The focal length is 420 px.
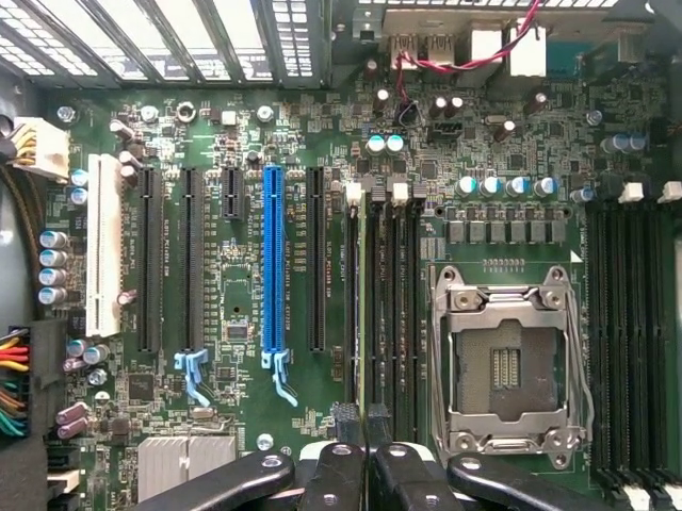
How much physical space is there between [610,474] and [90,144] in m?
0.314

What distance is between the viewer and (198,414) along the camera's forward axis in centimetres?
21.0

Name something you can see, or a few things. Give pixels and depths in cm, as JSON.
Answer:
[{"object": "open cpu socket", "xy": [506, 367], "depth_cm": 21.3}]

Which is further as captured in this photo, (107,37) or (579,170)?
(579,170)

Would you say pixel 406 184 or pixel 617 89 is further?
pixel 617 89

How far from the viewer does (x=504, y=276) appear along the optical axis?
217mm

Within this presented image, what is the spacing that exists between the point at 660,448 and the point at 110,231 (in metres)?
0.300

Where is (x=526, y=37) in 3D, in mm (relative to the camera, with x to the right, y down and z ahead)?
(86, -103, 191)

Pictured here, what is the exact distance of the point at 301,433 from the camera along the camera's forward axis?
0.696ft

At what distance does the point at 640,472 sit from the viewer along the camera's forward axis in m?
0.210

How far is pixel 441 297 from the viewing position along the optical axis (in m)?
0.214

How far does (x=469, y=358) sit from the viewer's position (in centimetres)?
21.3

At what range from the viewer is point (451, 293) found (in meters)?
0.212

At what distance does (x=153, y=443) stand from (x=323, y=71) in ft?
0.651

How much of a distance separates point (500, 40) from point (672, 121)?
0.362 ft

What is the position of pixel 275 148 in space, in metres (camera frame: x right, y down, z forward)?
(-0.033, -0.058, 0.217)

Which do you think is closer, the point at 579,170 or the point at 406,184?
the point at 406,184

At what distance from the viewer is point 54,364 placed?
0.198 m
